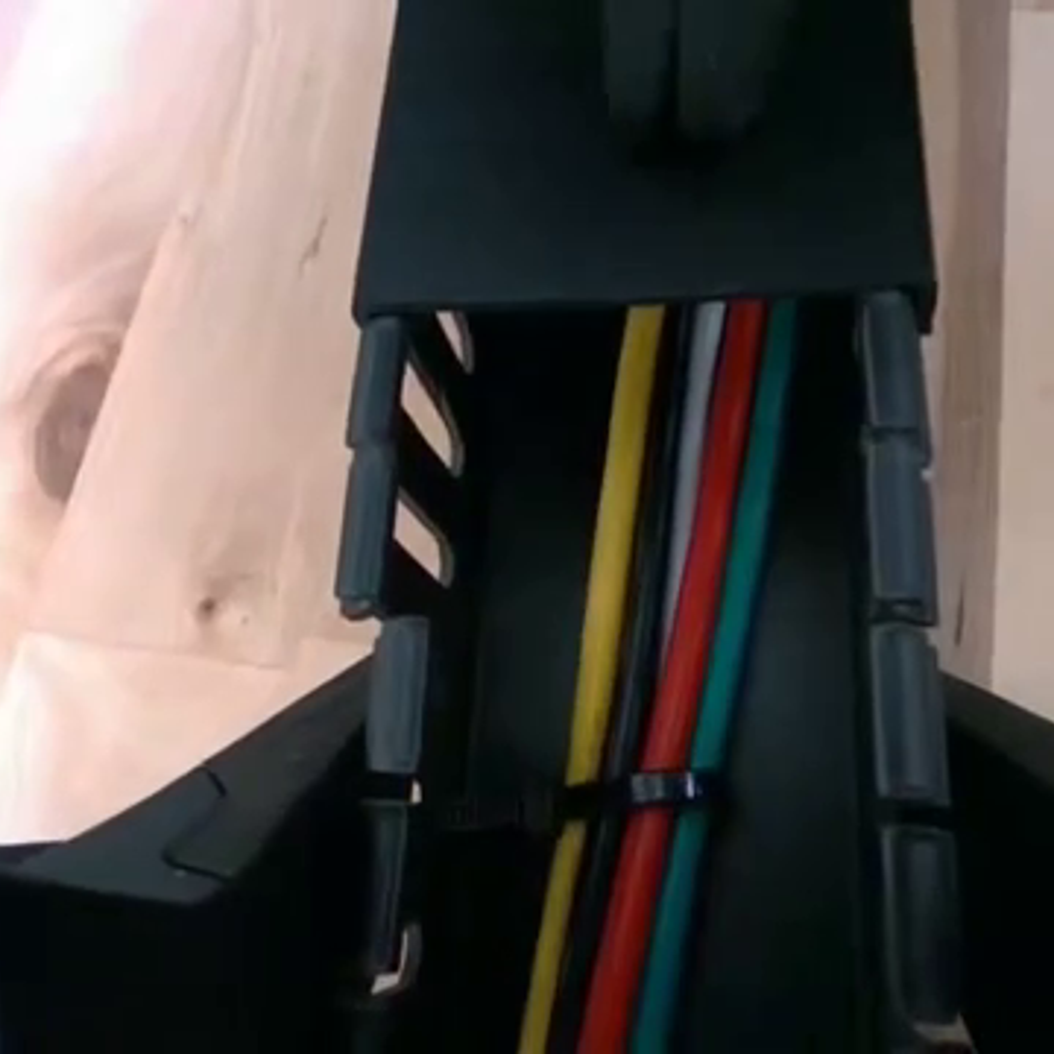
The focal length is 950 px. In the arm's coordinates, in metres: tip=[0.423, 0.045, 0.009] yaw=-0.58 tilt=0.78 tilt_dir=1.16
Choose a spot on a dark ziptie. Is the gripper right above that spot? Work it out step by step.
Dark ziptie: at (622, 791)
Spot straight below the gripper: (657, 700)
Offset right in the image ≈ -0.005 m
Offset up in the image ≈ -0.011 m
Image right, in the arm's axes = (cos(yaw), sin(yaw)) = (cos(-0.58), sin(-0.58)) = (0.836, -0.548)
Image up, in the arm's axes = (-sin(yaw), cos(yaw)) = (0.548, 0.836)
Move = offset right * image right + offset up * image up = -0.005 * (0.836, -0.548) + (-0.011) * (0.548, 0.836) = (-0.010, -0.006) m
Target = tip + move = (0.423, 0.045) + (-0.010, -0.006) = (0.413, 0.039) m
Distance to move = sqrt((-0.010)^2 + (-0.006)^2) = 0.012 m
Lined up (within 0.02 m)? 0.012 < 0.02, so yes
